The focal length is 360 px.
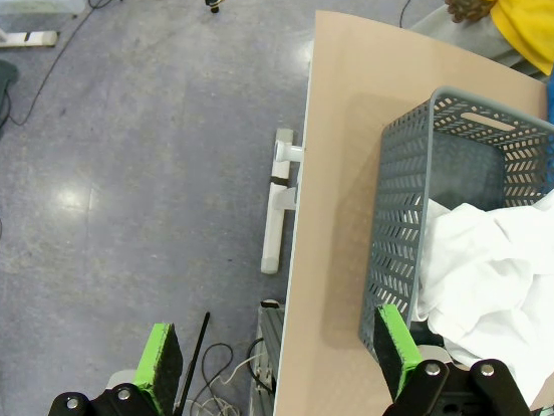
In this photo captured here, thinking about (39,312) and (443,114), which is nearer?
(443,114)

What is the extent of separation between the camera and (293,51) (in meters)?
1.296

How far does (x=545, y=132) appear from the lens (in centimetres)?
33.8

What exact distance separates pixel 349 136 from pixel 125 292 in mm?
1110

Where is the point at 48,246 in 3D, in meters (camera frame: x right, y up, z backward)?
(-0.871, -0.144, -1.189)

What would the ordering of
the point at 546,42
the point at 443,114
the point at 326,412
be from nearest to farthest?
the point at 443,114
the point at 326,412
the point at 546,42

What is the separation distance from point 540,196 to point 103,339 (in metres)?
1.411

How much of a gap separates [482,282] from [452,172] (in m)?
0.170

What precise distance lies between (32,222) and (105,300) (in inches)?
16.62

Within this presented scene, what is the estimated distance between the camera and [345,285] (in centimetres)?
42.6

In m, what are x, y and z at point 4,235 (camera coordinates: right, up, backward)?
(-1.091, -0.106, -1.161)

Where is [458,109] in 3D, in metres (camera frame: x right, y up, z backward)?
(0.190, 0.105, -0.339)

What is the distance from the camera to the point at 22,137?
1.163 m

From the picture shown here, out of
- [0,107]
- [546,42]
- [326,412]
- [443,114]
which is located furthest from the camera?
[0,107]

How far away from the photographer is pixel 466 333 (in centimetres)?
35.9

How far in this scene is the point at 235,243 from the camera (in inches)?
50.55

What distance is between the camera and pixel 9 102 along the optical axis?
1.148m

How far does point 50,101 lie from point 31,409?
1.329 metres

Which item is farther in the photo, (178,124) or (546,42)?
(178,124)

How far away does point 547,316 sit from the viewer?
336 mm

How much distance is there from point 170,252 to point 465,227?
108.7 centimetres

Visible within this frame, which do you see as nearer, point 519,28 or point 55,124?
point 519,28

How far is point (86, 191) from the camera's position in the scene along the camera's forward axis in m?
1.207
